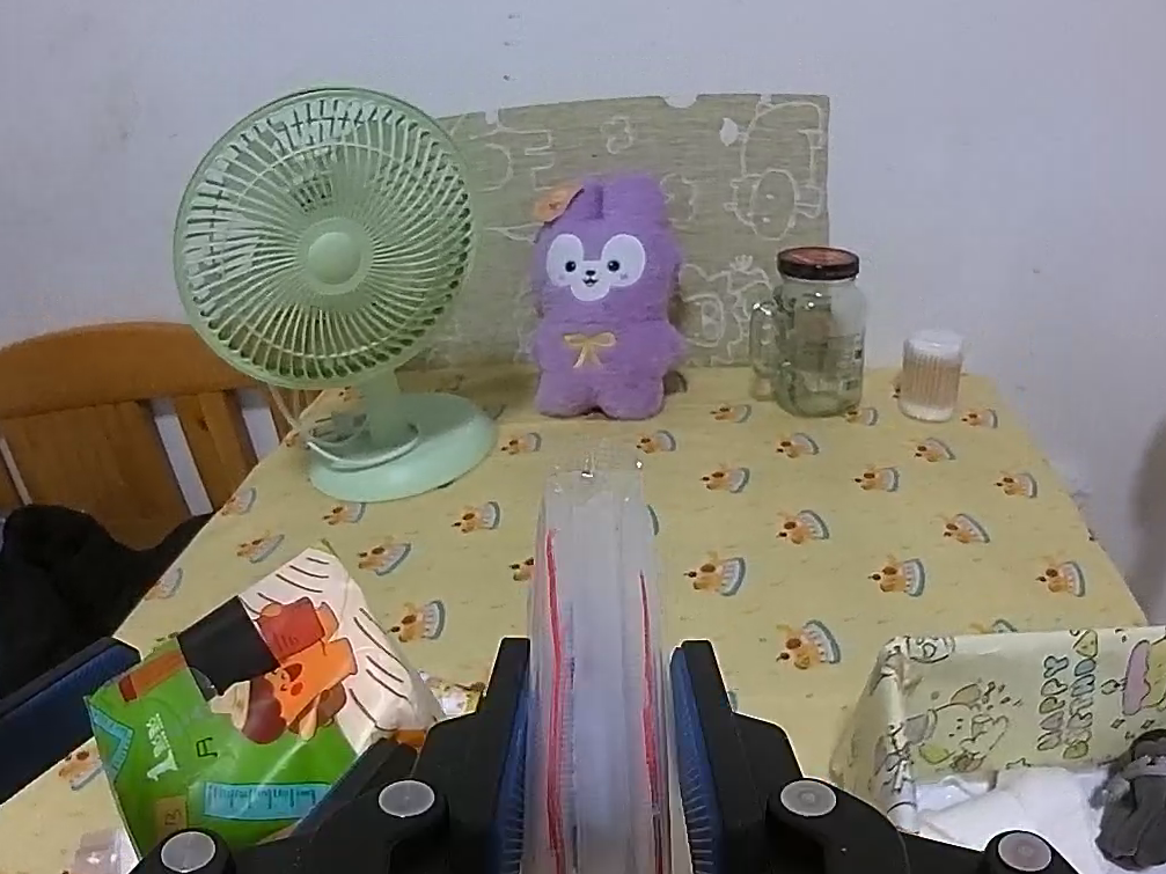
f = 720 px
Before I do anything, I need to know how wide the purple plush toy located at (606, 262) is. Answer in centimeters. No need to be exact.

Approximately 12 centimeters

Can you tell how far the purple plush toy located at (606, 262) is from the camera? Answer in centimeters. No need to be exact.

Approximately 61 centimeters

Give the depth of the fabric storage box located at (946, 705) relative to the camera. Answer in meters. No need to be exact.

Approximately 0.25 meters

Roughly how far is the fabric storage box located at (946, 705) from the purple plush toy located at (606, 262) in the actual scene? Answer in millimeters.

Approximately 475 millimeters

